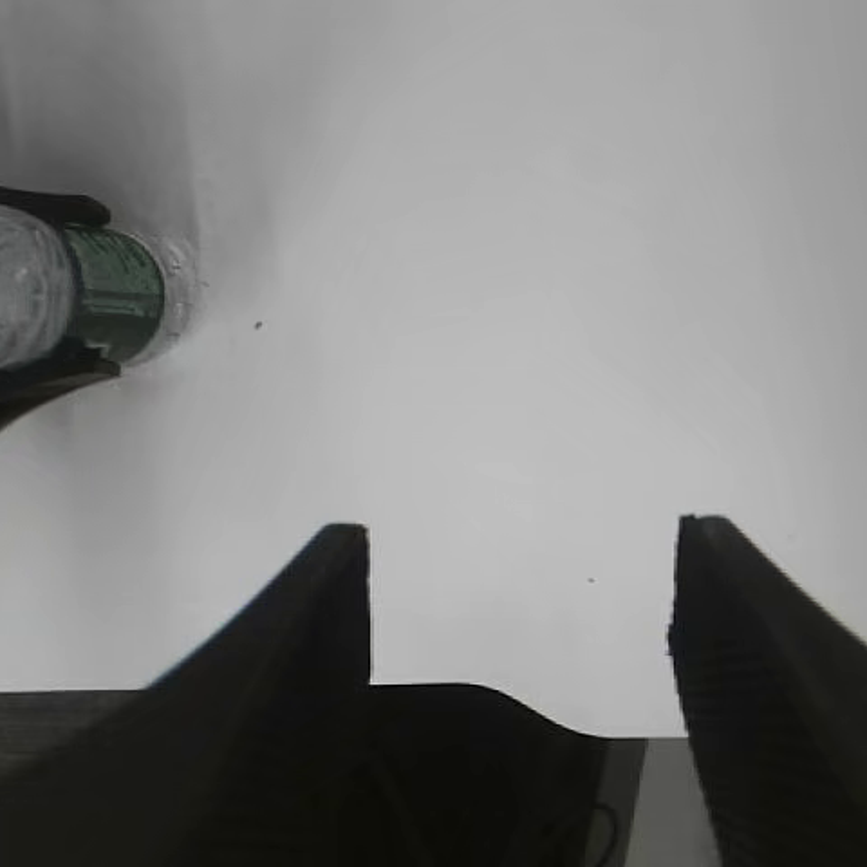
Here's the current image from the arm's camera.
### how far away is the bottle from the camera in this shot
Report lengths in cm. Digits only.
29.9

### Where's the bottle relative to the claw, left or right?
left

